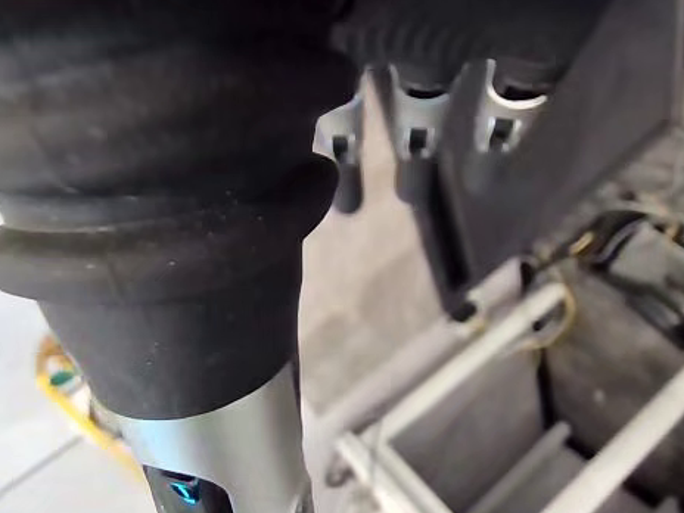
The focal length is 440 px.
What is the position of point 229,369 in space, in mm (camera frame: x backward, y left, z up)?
(-68, 17, -17)

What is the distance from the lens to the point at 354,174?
0.141 m

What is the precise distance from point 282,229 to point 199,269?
0.012 m

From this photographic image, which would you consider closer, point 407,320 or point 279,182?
point 279,182

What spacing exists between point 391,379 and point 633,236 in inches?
25.10

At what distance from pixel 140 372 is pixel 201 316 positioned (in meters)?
0.013

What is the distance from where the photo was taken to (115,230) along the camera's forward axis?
0.056 meters

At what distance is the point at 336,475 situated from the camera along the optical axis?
1.103 metres

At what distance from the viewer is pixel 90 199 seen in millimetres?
54

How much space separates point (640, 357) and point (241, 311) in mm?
1273

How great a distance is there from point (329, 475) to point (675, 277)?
891 millimetres

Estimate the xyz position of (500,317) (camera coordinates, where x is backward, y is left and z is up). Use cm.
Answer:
(-112.1, -41.2, -15.9)

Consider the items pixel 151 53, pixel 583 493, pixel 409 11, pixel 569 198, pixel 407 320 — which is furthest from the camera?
pixel 407 320

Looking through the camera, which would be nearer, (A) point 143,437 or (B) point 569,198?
(A) point 143,437

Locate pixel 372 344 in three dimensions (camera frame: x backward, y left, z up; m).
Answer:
(-1.042, -0.073, -0.207)

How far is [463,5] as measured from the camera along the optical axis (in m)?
0.067

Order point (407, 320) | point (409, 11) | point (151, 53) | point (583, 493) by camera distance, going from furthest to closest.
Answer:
point (407, 320)
point (583, 493)
point (409, 11)
point (151, 53)

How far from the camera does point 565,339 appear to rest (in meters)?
1.267

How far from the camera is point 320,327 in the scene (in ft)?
3.114

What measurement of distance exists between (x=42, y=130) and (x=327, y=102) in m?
0.034

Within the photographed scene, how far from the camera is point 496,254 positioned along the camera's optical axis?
0.419 meters

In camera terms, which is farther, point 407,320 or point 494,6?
point 407,320

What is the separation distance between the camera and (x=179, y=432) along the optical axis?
71 millimetres
